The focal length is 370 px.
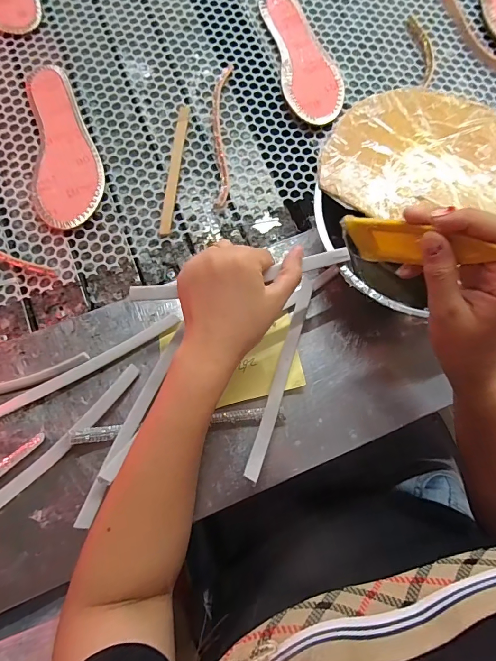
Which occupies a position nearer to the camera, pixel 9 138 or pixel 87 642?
pixel 87 642

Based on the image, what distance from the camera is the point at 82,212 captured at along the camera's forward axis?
436 millimetres

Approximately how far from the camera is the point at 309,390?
37.8 centimetres

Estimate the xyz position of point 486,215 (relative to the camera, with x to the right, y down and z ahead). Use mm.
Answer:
(144, -69, 222)

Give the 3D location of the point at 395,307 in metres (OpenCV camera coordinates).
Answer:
(0.135, -0.021, 0.338)

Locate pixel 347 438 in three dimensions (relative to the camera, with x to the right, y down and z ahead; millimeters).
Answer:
(100, 108, 370)

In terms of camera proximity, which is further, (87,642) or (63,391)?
(63,391)

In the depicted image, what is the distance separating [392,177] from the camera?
0.37 m

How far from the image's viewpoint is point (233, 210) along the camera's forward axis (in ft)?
1.51

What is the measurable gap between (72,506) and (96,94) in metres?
0.50

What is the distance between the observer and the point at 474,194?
1.187 feet

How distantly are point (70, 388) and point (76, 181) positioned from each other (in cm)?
25.0

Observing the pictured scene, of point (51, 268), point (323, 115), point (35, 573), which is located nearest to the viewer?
point (35, 573)

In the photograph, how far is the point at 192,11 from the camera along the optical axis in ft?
1.71

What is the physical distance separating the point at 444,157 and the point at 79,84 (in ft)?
1.51

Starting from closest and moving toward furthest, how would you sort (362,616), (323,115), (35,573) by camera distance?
(362,616)
(35,573)
(323,115)

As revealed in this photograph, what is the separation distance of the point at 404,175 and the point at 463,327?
19.5cm

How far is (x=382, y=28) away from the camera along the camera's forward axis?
52.8 cm

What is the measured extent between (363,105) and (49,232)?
1.254ft

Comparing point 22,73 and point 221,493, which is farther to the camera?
point 22,73

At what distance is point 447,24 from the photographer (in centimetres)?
53.3

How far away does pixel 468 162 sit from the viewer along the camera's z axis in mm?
373

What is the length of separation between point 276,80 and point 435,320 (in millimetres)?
426
